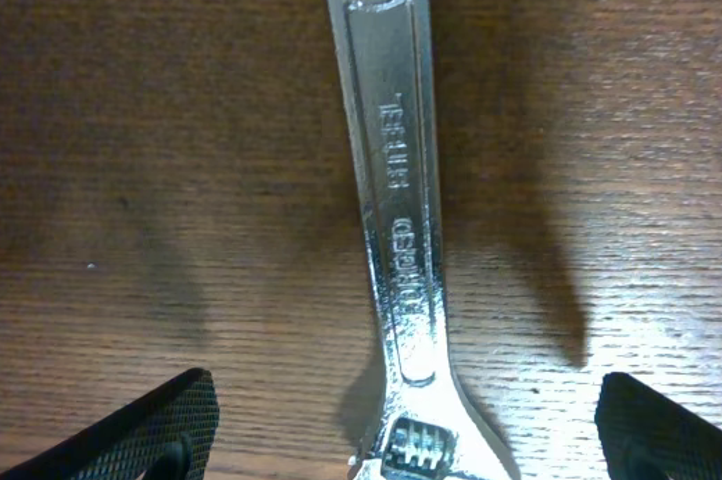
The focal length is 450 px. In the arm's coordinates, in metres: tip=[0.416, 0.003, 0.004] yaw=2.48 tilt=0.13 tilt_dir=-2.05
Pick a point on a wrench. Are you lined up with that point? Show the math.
Wrench: pixel (429, 441)
Where the gripper would land: (405, 376)
Gap right in the picture ≈ 0.006 m
Gap up in the picture ≈ -0.016 m
Picture right, in the arm's axes = (cos(yaw), sin(yaw)) = (cos(2.48), sin(2.48)) = (-0.789, 0.614)
Picture up, in the arm's axes = (-sin(yaw), cos(yaw)) = (-0.614, -0.789)
Move = gap right · picture right + gap up · picture up = 0.006 · (-0.789, 0.614) + (-0.016) · (-0.614, -0.789) = (0.005, 0.016) m
Target = tip + move = (0.416, 0.003) + (0.005, 0.016) = (0.421, 0.019) m
Length of the move = √(0.005² + 0.016²) = 0.017 m
Lined up (within 0.02 m)? 0.017 < 0.02, so yes
